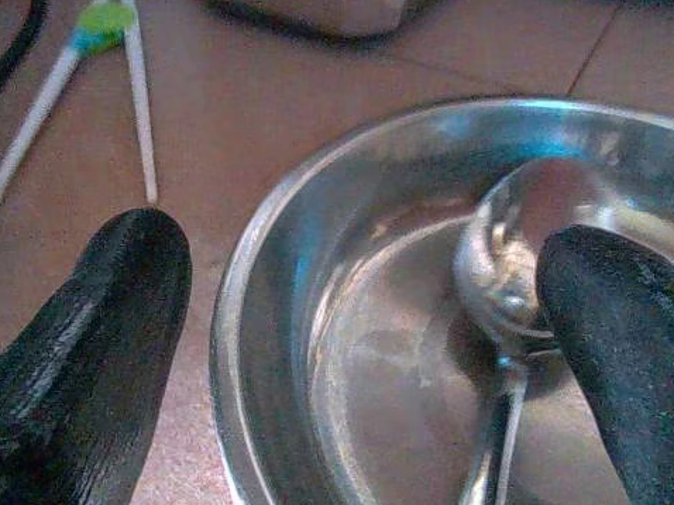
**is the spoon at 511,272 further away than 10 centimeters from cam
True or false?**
true

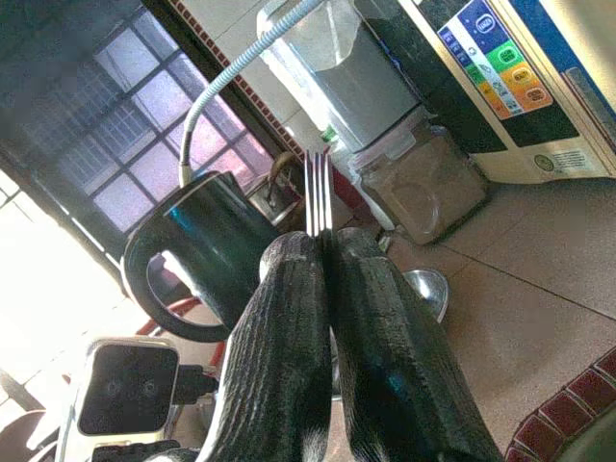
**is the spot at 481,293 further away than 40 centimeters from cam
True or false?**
false

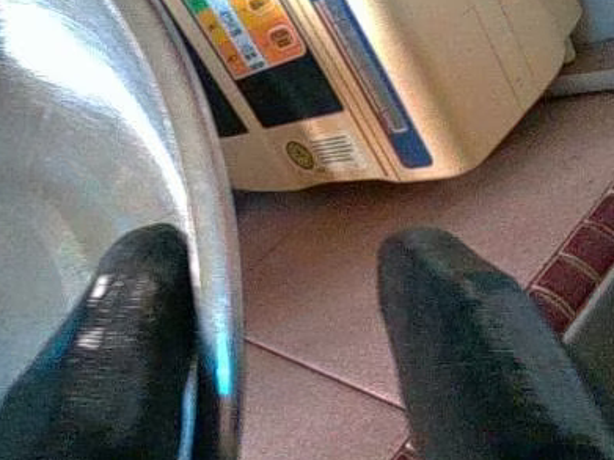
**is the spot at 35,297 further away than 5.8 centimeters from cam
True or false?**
true

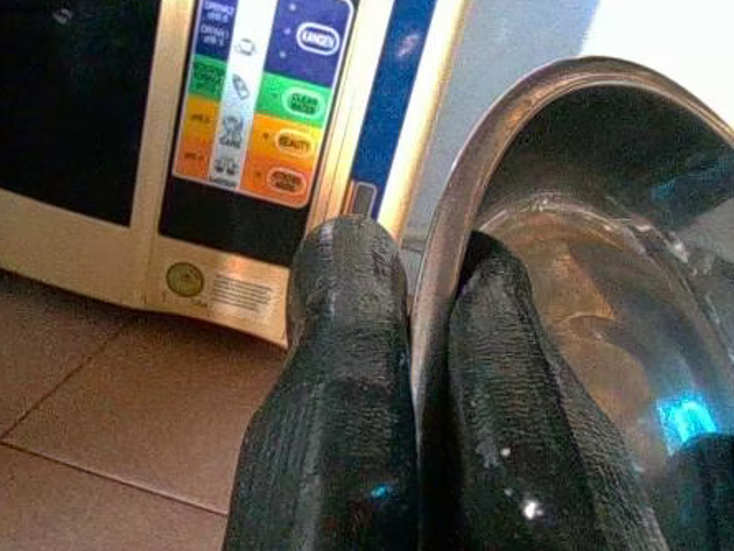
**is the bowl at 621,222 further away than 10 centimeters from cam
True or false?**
true

